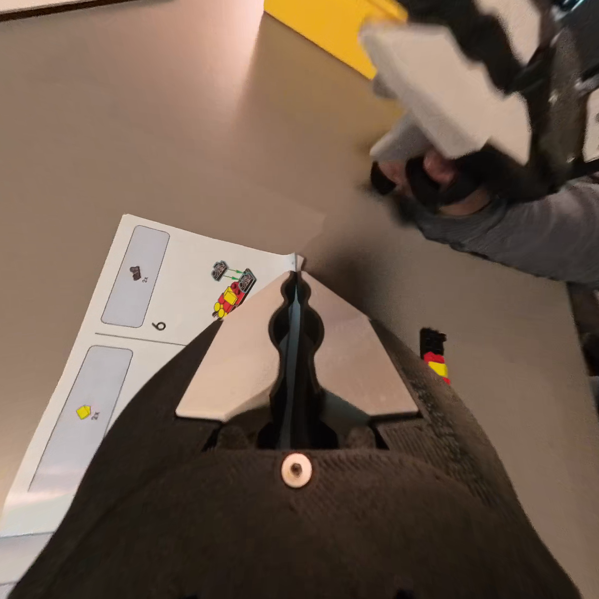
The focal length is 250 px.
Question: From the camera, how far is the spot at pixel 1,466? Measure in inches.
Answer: 3.6 in.

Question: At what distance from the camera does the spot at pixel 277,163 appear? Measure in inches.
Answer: 7.5 in.

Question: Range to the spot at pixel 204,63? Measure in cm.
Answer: 19.5 cm.

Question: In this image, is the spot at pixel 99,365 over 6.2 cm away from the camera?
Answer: Yes.

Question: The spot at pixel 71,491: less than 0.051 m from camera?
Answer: No.

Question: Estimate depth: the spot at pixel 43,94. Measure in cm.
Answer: 14.1 cm.

